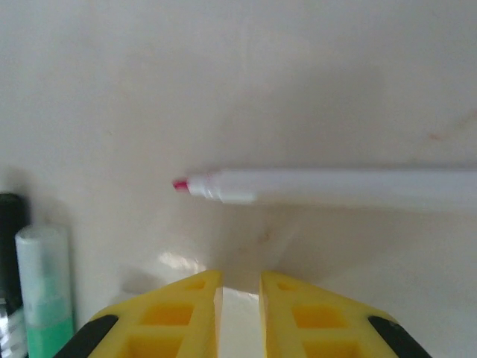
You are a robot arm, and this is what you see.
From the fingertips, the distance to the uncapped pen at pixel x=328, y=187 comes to 0.041 metres.
